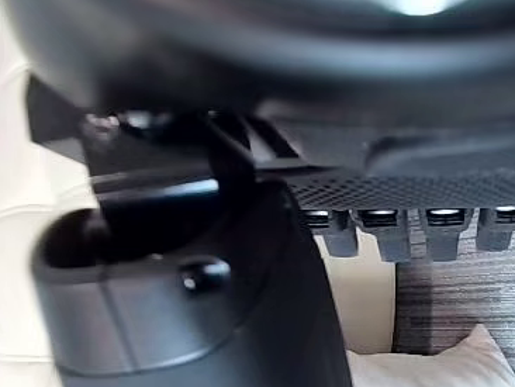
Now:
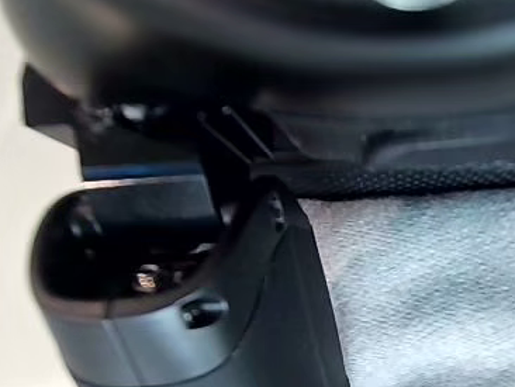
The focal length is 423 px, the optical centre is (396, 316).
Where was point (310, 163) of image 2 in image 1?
on the gripper
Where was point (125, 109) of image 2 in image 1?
on the gripper
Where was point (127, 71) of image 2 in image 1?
on the gripper
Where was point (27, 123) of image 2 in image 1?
on the gripper
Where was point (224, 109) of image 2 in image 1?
on the gripper
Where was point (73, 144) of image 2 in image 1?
on the gripper
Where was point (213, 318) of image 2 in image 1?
on the gripper
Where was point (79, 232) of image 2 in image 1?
on the gripper
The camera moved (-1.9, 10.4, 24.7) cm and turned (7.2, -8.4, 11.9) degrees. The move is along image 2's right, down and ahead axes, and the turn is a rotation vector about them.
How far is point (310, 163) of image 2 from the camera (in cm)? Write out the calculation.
Match in image 1: it moves with the camera, so can't triangulate
Depth ≈ 7.1 cm
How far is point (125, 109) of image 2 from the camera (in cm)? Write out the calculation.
Match in image 1: it moves with the camera, so can't triangulate
Depth ≈ 4.9 cm
